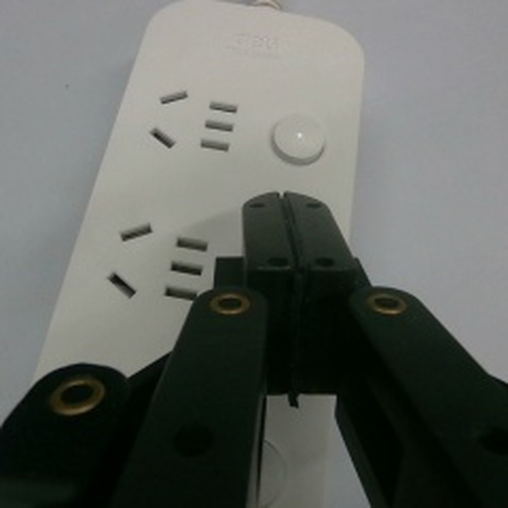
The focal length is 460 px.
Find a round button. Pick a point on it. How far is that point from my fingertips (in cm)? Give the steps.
Where the fingertips would meet: pixel (268, 234), depth ≈ 10.8 cm
Round button: pixel (299, 134), depth ≈ 12.8 cm
Forward = object depth - fingertip depth = 12.8 - 10.8 = 2.0 cm
Right of the fingertips ≈ 1.0 cm
Down from the fingertips ≈ -2.9 cm
Total distance = √(forward² + right² + down²) = √(2.0² + 1.0² + (-2.9)²) = 3.7 cm
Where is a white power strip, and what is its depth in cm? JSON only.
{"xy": [236, 128], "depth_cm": 12.9}
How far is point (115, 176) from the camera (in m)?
0.122
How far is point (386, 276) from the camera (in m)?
0.151
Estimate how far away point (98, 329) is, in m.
0.108
